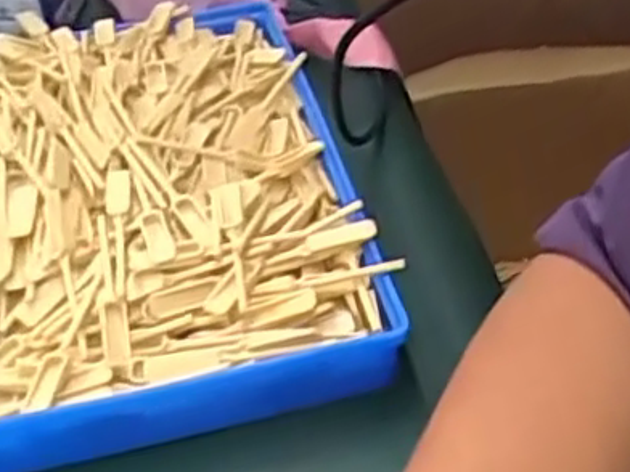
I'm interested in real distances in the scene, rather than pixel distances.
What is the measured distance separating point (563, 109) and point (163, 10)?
464 mm

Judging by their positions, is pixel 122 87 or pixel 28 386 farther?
pixel 122 87

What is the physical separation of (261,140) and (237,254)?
102mm

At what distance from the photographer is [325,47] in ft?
2.209

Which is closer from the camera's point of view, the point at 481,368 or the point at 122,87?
the point at 481,368

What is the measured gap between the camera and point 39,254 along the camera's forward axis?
0.504 meters

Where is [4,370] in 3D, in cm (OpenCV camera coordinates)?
(-14.7, 6.3, 47.2)

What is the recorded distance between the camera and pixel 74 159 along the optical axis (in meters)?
0.549

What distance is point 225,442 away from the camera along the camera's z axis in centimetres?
46.1

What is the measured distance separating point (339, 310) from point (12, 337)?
16.1 centimetres

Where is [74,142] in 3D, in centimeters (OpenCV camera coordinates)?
(-13.5, -5.3, 55.5)

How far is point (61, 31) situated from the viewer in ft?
2.083

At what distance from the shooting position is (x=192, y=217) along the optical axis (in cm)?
51.6

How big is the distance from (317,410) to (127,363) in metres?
0.091

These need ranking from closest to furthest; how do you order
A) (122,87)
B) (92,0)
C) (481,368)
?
(481,368) → (122,87) → (92,0)

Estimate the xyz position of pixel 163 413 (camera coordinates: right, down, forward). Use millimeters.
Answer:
(-67, 79, 442)

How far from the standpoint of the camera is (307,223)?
52.3 centimetres

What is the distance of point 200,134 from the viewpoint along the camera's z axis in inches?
21.77

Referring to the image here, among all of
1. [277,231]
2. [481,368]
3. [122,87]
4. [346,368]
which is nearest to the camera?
[481,368]

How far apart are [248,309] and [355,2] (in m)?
0.728

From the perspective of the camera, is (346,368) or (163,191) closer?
(346,368)

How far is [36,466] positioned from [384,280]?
0.179m

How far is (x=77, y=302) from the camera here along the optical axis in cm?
49.2
